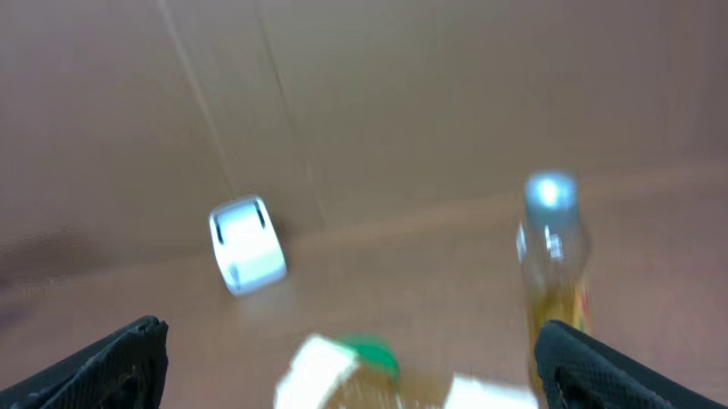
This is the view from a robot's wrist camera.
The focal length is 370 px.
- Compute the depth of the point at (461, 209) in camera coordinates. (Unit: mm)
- Approximately 591 millimeters.
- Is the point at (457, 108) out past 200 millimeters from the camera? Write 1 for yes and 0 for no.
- 1
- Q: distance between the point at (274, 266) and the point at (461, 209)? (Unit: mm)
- Approximately 302 millimeters.
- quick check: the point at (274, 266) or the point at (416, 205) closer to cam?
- The point at (274, 266).
